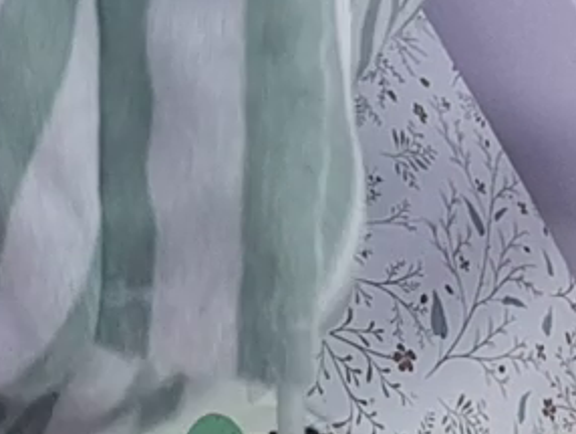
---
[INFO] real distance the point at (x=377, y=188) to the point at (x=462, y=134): 5.7 inches
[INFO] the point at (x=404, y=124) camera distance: 19.7 inches
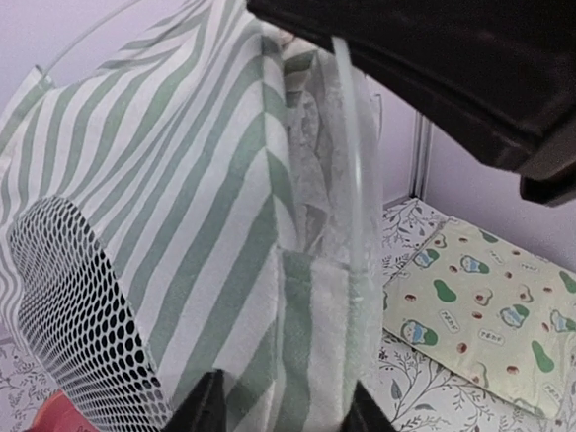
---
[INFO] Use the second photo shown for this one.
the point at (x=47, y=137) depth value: 6.3 inches
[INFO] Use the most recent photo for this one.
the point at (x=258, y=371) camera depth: 3.5 inches
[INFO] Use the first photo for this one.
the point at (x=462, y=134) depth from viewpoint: 21.8 inches
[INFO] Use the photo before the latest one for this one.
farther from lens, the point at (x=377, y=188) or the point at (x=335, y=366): the point at (x=377, y=188)
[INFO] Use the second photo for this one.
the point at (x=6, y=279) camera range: 6.9 inches
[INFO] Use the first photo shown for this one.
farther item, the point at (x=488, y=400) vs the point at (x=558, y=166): the point at (x=558, y=166)
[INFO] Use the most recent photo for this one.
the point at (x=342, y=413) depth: 3.0 inches
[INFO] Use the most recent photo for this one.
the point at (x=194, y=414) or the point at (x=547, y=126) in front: the point at (x=547, y=126)
